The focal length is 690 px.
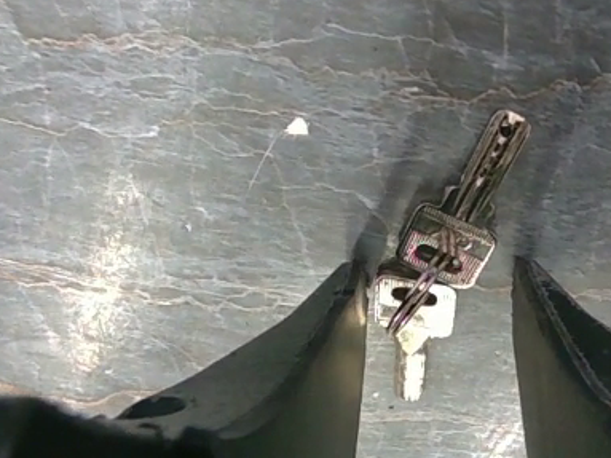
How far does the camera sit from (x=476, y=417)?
6.92 inches

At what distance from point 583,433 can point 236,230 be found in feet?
0.317

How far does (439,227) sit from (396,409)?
0.203 feet

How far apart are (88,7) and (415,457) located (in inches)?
5.38

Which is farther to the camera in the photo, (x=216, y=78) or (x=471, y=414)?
(x=471, y=414)

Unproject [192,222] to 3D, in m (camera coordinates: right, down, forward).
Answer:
(-0.023, -0.001, 0.154)

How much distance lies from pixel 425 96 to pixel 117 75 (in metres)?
0.057

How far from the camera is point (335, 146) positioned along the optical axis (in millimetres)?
136

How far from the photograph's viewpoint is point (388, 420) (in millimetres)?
183

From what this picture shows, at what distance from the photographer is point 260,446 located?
6.6 centimetres

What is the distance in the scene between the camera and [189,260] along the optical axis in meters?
0.161

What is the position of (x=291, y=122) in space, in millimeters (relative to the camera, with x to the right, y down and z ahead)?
(-2, -21, 135)

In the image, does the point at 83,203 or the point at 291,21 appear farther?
the point at 83,203

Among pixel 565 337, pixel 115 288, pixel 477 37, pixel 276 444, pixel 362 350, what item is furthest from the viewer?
pixel 115 288

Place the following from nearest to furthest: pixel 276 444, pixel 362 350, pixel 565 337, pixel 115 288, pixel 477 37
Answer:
pixel 276 444 < pixel 565 337 < pixel 477 37 < pixel 362 350 < pixel 115 288

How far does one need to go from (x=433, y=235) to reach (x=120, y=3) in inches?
2.84

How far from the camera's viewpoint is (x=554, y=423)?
0.087m

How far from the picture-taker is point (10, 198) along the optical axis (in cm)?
16.0

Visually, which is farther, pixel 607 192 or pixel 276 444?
pixel 607 192

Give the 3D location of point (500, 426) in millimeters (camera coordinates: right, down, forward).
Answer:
(51, 52, 177)

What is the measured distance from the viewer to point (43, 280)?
0.566ft

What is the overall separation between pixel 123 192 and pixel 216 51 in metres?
0.040

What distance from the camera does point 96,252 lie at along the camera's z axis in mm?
165
